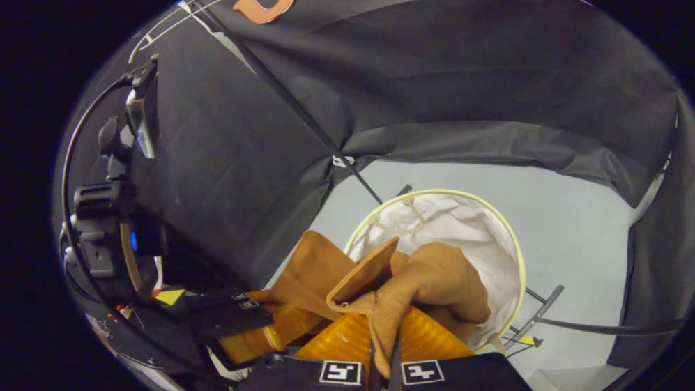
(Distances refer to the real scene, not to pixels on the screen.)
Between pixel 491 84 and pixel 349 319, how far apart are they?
31.74 inches

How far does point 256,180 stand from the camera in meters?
1.206

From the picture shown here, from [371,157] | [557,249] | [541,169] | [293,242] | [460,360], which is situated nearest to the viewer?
[460,360]

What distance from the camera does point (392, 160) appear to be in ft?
3.430

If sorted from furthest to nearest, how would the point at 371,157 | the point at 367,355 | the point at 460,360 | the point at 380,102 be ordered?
the point at 371,157, the point at 380,102, the point at 367,355, the point at 460,360

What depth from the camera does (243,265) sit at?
125.3 centimetres

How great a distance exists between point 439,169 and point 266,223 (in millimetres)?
1043

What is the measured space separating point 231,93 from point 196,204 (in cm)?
65.5

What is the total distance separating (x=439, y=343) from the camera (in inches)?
3.02

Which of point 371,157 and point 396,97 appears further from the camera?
point 371,157

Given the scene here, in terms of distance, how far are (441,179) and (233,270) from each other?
130.6 cm

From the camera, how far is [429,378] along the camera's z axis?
0.165ft

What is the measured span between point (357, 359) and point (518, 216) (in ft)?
2.655

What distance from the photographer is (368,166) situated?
3.755 ft

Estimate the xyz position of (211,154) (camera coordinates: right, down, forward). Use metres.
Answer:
(-0.731, -0.259, 1.020)

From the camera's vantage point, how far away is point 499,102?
23.21 inches

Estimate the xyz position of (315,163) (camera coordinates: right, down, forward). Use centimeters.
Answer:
(-17.1, -19.2, 116.5)

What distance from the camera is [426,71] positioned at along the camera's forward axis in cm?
61.2

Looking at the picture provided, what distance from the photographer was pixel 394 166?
1.049 metres

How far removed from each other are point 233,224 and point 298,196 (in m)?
0.434

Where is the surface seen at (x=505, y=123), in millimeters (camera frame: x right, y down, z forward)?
(591, -336, 668)

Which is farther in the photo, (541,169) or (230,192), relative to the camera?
(230,192)

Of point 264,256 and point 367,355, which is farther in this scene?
point 264,256
